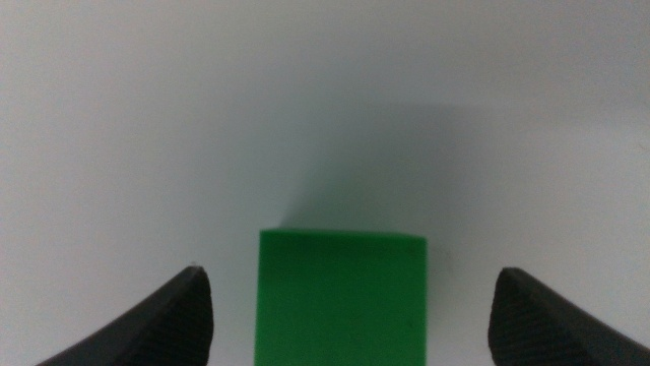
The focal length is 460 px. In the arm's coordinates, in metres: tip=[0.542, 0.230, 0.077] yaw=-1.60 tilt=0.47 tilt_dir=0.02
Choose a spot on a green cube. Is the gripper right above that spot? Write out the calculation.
Green cube: at (341, 295)
Going straight down, the gripper lands at: (348, 294)
Error right in the picture ≈ -0.002 m
Error up in the picture ≈ 0.000 m
Picture right, in the arm's axes = (cos(yaw), sin(yaw)) = (cos(-1.60), sin(-1.60)) = (-0.029, -1.000)
Picture up, in the arm's axes = (-sin(yaw), cos(yaw)) = (1.000, -0.029)
Move = error right · picture right + error up · picture up = -0.002 · (-0.029, -1.000) + 0.000 · (1.000, -0.029) = (0.000, 0.002) m
Goal = tip + move = (0.542, 0.230) + (0.000, 0.002) = (0.542, 0.232) m
Distance to move = √(0.000² + 0.002²) = 0.002 m
Lined up (within 0.02 m)? 0.002 < 0.02, so yes
